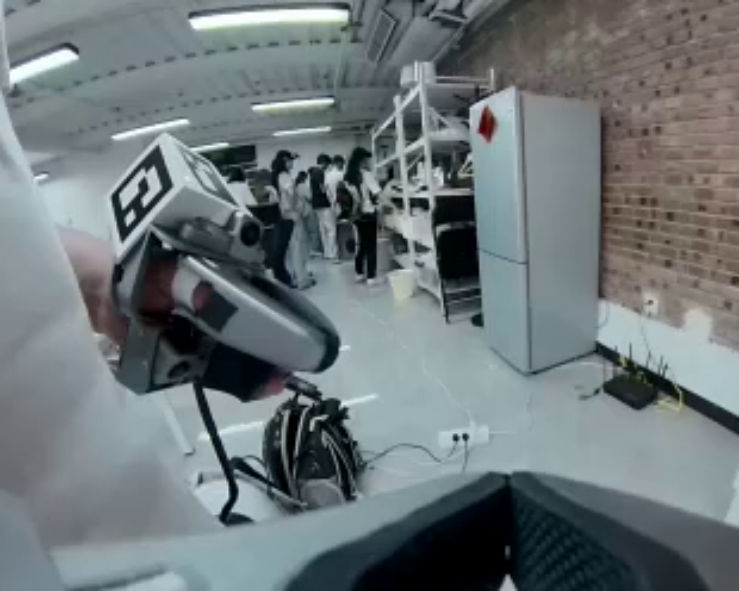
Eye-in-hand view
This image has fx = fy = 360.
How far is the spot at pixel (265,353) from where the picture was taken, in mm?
212 mm.
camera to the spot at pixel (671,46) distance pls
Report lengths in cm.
100.8 cm.
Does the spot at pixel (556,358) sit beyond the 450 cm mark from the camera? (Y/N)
N.
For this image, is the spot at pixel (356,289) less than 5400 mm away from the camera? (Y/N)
Y.
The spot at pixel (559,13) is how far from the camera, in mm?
1705 mm.
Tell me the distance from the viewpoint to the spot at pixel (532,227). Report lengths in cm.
162.7 cm.
